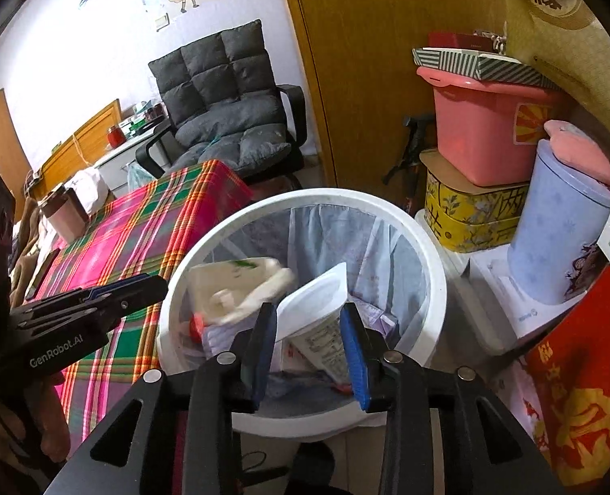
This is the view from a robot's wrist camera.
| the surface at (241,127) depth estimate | 743 millimeters |
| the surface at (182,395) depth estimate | 60 millimeters |
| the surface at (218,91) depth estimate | 709 millimeters |
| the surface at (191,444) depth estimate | 40 millimeters |
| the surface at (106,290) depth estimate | 125 millimeters |
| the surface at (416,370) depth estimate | 67 millimeters |
